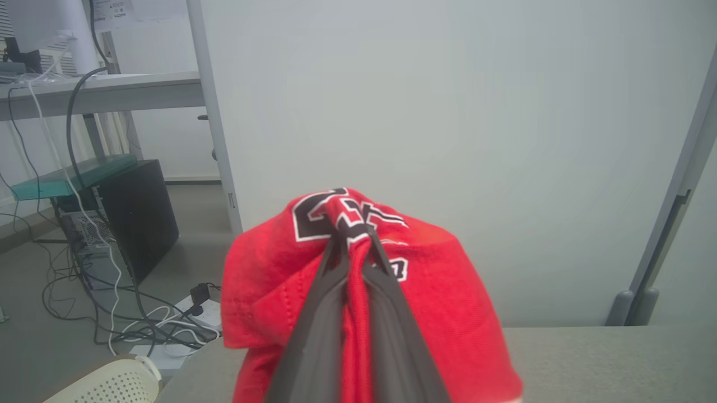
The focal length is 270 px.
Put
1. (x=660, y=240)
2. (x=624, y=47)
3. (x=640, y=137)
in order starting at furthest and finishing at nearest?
(x=660, y=240)
(x=640, y=137)
(x=624, y=47)

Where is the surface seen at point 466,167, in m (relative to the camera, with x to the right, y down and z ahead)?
(0.224, -0.096, 0.564)

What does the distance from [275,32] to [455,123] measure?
36.3 cm

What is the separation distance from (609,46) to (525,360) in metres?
0.543

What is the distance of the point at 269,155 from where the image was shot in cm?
57.3

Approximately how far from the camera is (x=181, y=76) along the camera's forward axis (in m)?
0.572

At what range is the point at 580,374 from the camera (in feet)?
1.028

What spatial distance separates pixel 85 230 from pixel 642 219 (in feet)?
5.044

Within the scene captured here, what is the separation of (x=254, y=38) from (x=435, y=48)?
316mm

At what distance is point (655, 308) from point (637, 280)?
0.125 metres

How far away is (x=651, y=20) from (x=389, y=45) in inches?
17.66

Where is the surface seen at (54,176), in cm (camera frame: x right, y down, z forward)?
(-83.5, -10.2, 71.0)

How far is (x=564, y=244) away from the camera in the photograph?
62.7 centimetres

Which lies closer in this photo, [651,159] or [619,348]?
[619,348]

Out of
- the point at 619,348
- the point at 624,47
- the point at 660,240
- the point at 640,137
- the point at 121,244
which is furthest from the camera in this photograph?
the point at 121,244

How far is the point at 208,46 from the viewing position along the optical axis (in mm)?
485

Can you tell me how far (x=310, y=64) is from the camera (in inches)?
19.34

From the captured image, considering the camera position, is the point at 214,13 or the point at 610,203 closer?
the point at 214,13

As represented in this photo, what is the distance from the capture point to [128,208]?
92.8 cm

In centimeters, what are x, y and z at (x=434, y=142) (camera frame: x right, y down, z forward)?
(15.1, -14.1, 54.4)

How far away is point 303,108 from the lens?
20.73 inches

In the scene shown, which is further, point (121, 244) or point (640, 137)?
point (121, 244)

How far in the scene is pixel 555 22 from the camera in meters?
0.446
